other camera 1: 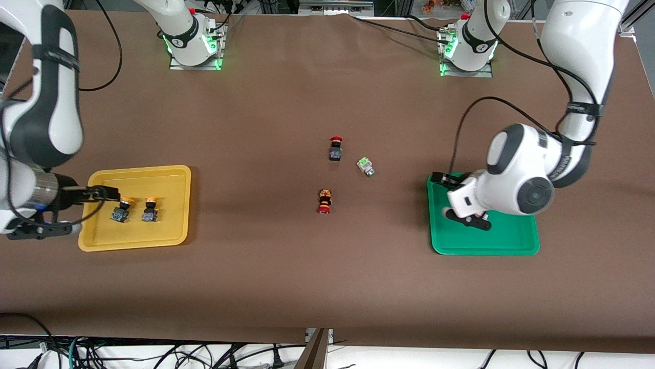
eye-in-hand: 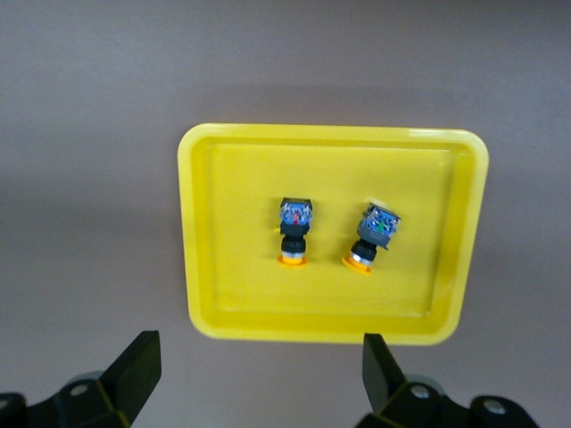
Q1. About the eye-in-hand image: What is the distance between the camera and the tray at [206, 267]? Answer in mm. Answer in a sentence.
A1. By my estimate, the tray at [206, 267] is 432mm from the camera.

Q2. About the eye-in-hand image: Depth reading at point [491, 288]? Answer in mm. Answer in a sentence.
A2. The distance between the camera and point [491, 288] comes out to 439mm.

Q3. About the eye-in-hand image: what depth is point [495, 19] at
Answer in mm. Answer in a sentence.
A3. The distance from the camera to point [495, 19] is 353mm.

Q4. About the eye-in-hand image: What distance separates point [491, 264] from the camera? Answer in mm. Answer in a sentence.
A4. Point [491, 264] appears at a camera distance of 430mm.

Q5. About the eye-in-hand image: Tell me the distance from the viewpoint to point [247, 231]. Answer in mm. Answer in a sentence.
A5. Looking through the camera, point [247, 231] is about 426mm away.

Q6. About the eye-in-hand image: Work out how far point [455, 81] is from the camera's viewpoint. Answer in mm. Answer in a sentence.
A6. The distance between the lens and point [455, 81] is 371mm.

